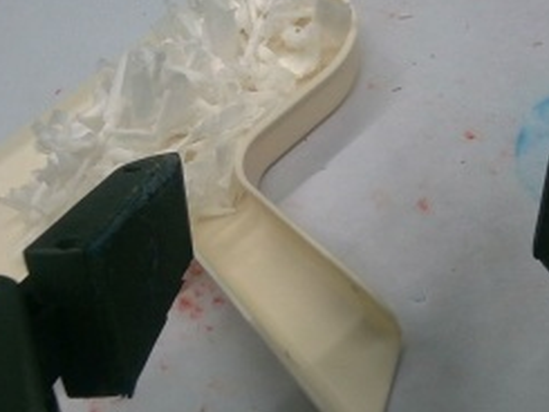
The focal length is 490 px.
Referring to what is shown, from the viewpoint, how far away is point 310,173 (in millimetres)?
161

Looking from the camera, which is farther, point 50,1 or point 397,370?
point 50,1

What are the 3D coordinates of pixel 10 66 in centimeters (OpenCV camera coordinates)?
(-12.4, -6.6, 24.8)

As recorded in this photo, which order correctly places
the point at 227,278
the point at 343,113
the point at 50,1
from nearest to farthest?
1. the point at 227,278
2. the point at 343,113
3. the point at 50,1

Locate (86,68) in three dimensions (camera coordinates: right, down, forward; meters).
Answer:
(-0.082, -0.061, 0.229)

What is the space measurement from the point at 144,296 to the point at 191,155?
7.6 centimetres

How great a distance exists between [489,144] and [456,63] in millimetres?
38

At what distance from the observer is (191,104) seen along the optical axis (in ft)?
0.52

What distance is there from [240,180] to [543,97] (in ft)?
0.33

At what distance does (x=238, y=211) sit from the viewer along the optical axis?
158 millimetres

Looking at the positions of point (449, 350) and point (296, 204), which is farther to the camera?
point (296, 204)

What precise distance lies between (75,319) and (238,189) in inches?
3.21

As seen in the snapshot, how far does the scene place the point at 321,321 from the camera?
0.13 meters

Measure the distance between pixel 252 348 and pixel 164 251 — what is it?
55 millimetres

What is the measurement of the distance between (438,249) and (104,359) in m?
0.09

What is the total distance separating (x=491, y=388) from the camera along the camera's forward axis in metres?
0.11

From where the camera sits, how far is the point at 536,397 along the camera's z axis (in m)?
0.11

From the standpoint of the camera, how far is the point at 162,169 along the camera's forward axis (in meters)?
0.10

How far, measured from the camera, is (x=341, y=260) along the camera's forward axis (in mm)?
141

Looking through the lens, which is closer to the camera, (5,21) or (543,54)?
(543,54)

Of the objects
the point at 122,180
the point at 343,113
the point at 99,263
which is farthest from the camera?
the point at 343,113

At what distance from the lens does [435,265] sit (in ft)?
0.43

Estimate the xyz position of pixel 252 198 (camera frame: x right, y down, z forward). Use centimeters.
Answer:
(-0.6, -0.2, 14.8)
